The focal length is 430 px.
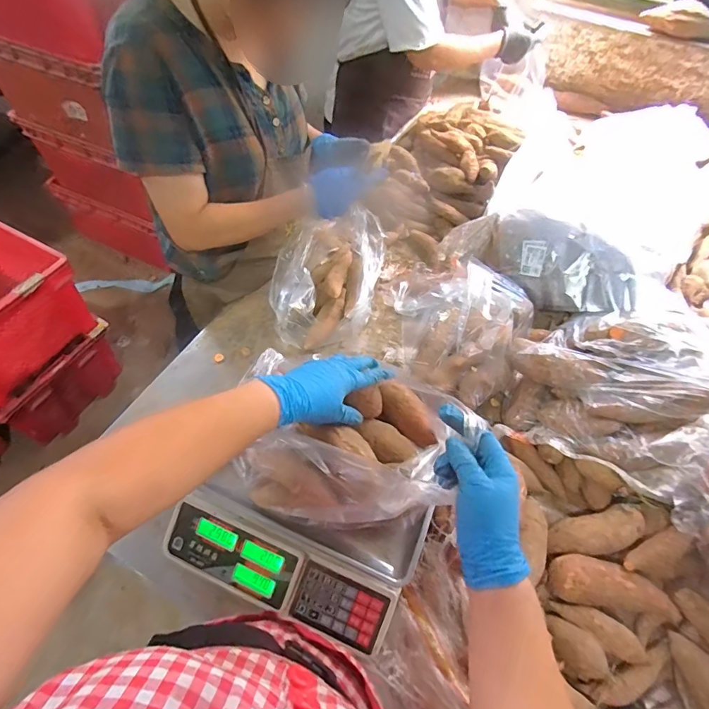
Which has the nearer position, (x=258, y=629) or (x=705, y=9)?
(x=258, y=629)

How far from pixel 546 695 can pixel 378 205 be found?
1.007 metres

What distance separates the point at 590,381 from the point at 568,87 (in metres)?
1.392

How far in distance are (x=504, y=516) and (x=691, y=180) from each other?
102.4 centimetres

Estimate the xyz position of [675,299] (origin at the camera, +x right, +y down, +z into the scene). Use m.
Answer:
(0.622, -0.107, 0.846)

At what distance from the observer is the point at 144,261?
2.125 m

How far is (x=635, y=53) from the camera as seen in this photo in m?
1.430

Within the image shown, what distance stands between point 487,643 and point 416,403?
0.313 meters

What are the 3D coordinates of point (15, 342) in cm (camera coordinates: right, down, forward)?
(-99.5, -3.6, 125.2)

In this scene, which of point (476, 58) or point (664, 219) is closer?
point (664, 219)

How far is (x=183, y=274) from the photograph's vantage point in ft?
2.911

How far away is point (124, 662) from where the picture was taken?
25.4cm

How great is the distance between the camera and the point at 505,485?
0.406 metres

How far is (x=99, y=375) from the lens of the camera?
165.0 cm

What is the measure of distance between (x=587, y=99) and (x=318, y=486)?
5.855 ft

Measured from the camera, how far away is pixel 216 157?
0.701m

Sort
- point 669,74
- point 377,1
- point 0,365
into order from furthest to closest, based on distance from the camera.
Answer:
point 669,74 > point 0,365 > point 377,1

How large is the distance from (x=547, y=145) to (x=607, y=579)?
3.054 feet

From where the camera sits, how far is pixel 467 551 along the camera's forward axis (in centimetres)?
39.5

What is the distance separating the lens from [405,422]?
62.1 centimetres

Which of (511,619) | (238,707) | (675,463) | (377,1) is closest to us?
(238,707)

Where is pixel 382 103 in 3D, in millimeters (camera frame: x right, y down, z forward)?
(81, -742, 1267)

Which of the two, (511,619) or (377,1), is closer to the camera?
(511,619)
